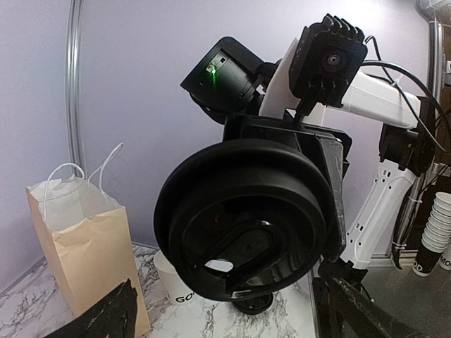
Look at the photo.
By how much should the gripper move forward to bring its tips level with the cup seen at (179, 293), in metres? 0.23 m
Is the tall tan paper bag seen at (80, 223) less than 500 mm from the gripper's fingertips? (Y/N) Y
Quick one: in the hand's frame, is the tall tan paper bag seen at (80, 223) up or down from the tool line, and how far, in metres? down by 0.07 m
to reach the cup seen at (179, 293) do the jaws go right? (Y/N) N
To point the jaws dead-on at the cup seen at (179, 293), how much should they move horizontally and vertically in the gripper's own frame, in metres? left by 0.10 m, then down by 0.31 m
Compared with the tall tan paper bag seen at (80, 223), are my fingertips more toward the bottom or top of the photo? bottom
